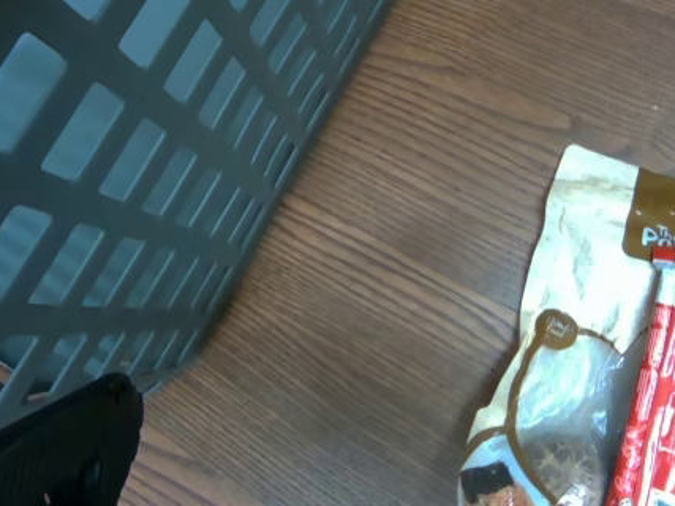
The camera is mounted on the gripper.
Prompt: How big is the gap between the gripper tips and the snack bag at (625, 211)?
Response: approx. 236 millimetres

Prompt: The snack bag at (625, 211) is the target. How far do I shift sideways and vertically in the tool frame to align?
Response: right: 126 millimetres, down: 49 millimetres

